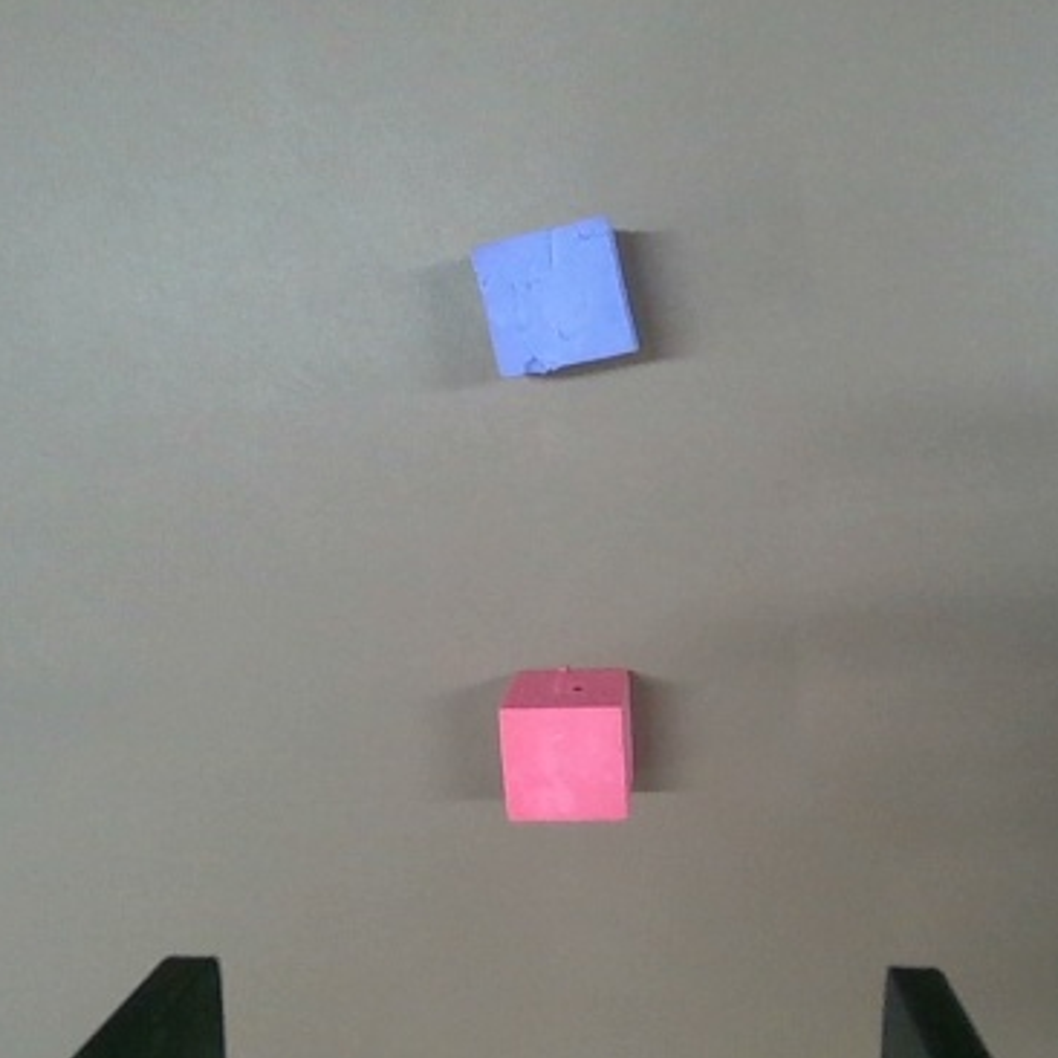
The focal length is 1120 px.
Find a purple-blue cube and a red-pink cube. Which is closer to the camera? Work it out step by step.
Purple-blue cube: at (553, 293), depth ~ 49.3 cm
Red-pink cube: at (568, 761), depth ~ 54.6 cm
Depths: 49.3 < 54.6
Answer: purple-blue cube
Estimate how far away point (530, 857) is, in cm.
62.2
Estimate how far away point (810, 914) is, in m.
0.62
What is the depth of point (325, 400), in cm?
56.8
